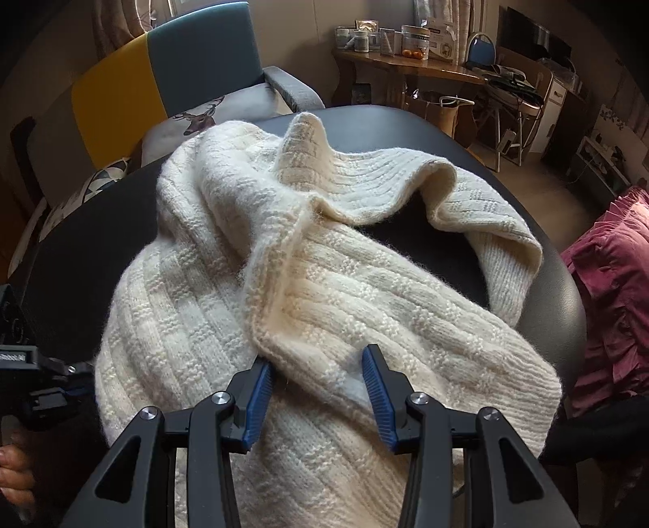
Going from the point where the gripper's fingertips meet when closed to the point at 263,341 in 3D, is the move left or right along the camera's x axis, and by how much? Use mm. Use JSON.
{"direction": "left", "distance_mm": 26}

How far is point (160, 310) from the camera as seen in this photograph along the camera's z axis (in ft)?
0.454

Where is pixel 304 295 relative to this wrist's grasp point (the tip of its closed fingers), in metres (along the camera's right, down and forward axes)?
(-0.009, -0.029, 0.004)

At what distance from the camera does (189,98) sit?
2.078ft

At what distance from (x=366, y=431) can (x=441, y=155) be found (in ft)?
1.226

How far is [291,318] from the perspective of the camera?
125mm

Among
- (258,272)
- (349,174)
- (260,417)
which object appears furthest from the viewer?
(349,174)

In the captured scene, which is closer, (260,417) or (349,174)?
(260,417)

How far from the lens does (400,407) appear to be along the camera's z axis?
0.073m

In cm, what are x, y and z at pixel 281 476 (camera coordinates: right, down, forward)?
(-1.7, 9.0, 8.9)

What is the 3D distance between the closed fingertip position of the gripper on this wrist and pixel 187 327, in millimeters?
80

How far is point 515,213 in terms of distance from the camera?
0.164 meters

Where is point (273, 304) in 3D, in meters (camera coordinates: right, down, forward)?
(-0.021, 0.011, 0.117)

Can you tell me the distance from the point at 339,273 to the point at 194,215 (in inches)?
4.47

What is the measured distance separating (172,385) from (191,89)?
974mm

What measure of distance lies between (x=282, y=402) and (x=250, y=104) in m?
0.794

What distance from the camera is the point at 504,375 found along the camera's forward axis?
0.104 m

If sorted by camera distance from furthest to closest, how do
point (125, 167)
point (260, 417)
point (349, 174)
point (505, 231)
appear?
point (125, 167), point (349, 174), point (505, 231), point (260, 417)

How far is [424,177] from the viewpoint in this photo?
0.188m

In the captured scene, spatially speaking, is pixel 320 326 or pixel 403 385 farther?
pixel 320 326

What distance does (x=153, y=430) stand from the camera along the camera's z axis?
0.182 ft

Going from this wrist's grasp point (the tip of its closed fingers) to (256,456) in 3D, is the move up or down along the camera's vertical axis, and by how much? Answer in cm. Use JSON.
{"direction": "down", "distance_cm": 4.7}

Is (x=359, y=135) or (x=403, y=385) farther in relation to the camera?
(x=359, y=135)

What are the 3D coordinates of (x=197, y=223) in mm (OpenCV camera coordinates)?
(-86, -41, 161)

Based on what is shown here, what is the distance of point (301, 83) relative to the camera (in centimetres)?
52.5

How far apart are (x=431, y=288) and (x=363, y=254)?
0.149ft

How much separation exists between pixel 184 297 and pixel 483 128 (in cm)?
167.5
